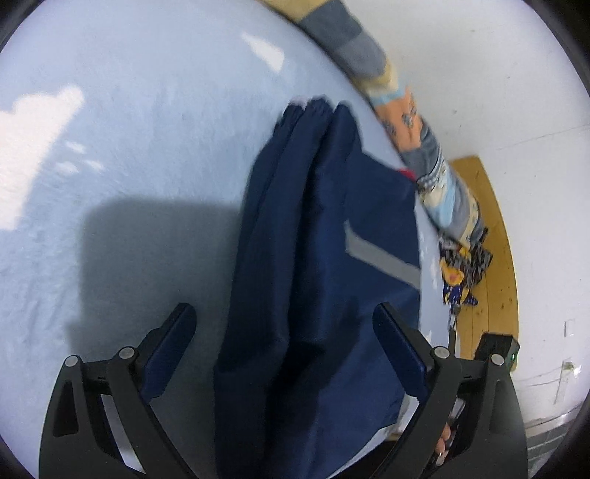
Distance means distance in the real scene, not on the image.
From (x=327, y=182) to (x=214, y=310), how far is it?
112 mm

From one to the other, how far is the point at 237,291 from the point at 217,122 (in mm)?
127

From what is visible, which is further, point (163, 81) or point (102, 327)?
point (163, 81)

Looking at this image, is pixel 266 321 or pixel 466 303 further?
pixel 466 303

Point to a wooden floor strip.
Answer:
(497,259)

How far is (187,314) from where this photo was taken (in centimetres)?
10.2

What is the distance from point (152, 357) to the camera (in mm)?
69

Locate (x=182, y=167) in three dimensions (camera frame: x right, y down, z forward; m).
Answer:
(-0.064, -0.048, 0.128)

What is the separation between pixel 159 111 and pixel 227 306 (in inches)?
5.46

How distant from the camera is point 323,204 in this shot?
5.59 inches

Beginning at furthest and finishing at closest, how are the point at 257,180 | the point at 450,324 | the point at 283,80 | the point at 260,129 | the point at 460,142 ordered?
1. the point at 460,142
2. the point at 450,324
3. the point at 283,80
4. the point at 260,129
5. the point at 257,180

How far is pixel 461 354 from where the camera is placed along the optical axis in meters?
0.825

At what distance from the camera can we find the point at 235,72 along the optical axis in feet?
0.591

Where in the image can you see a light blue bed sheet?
(129,147)

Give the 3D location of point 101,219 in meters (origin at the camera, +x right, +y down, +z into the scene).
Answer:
(-0.094, -0.012, 0.089)

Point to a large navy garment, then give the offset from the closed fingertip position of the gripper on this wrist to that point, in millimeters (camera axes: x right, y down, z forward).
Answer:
(317, 265), offset (19, -22, -3)

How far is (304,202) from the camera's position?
14.3 cm

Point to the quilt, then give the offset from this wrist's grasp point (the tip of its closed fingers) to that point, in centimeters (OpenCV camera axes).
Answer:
(424,147), offset (44.0, -33.3, 44.5)

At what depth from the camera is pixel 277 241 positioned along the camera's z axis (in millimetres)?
123

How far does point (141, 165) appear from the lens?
0.356ft

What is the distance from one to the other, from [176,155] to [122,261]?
0.074 m
